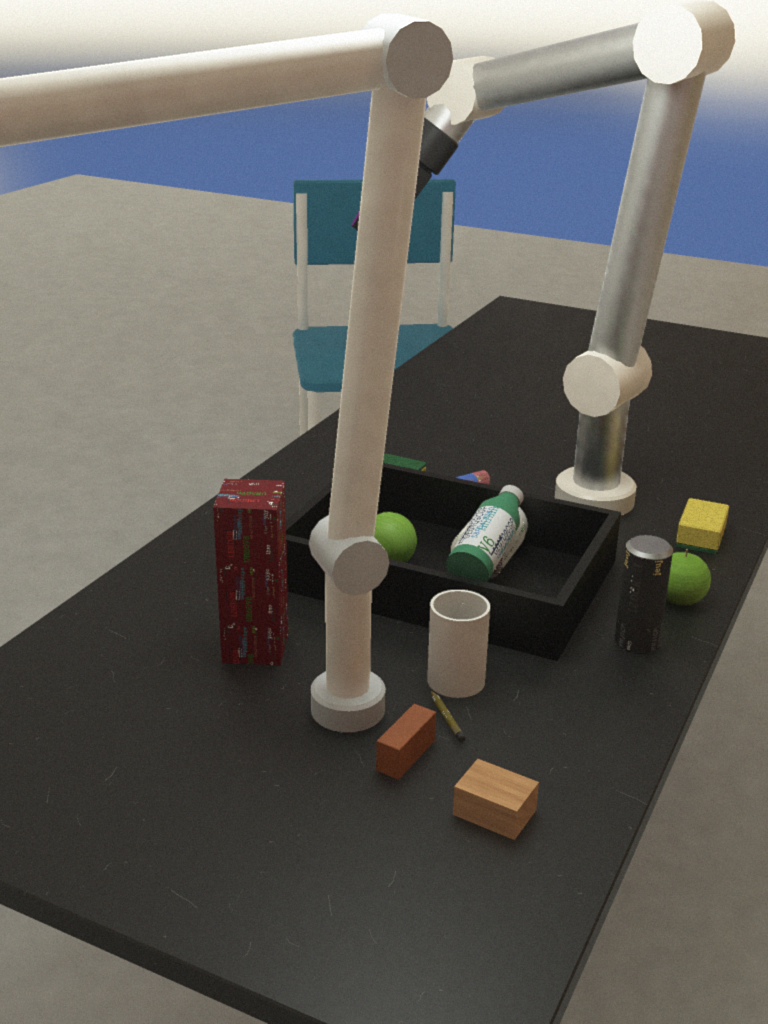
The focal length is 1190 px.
Distance to the sponge seen at (x=702, y=526) exceeds distance to the mug seen at (x=458, y=643) by how much (metres)? -> 0.33 metres
Distance to pixel (x=762, y=509) exceeds distance to the pen seen at (x=448, y=717) by how much (metres)? -> 0.47 metres
Distance to pixel (x=667, y=285) exceeds distance to the box seen at (x=251, y=570) by how much (metres)? -> 3.94 metres
Distance to pixel (x=296, y=496) exceeds distance to pixel (x=514, y=739) by how much (metres)? -> 0.50 metres
